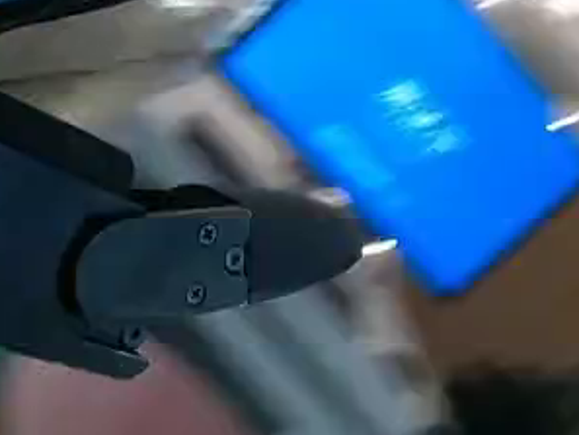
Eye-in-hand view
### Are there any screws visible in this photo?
Yes, there are screws visible on the dark metal plate.

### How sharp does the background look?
Very blurry

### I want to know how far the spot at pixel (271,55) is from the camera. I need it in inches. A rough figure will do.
46 in

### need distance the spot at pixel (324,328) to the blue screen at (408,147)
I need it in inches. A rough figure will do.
13 in

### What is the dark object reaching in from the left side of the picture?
It is a dark gripper finger with a tapered tip.

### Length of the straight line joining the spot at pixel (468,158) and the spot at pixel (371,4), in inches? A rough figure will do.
11 in

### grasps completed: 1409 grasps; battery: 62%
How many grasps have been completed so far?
1409 grasps

